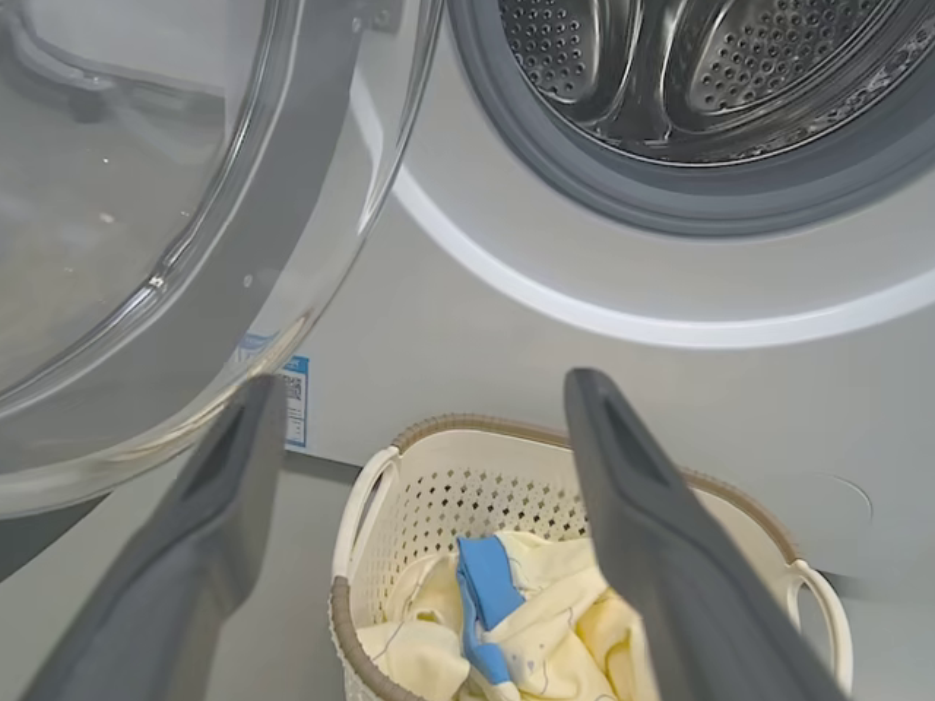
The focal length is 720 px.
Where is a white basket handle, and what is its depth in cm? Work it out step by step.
Position in the image: (374, 482)
Edge pixels: (333, 575), (389, 447)
Apparent size = sqrt((389 - 333)**2 + (575 - 447)**2) = 140 px
Actual size ~ 8.5 cm
Distance = focal length * actual size / apparent size = 720 * 8.5 / 140 = 43.7 cm
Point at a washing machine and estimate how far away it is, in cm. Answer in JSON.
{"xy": [894, 29], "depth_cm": 38.6}
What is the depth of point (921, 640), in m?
0.556
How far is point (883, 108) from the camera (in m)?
0.395
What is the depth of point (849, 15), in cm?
39.7
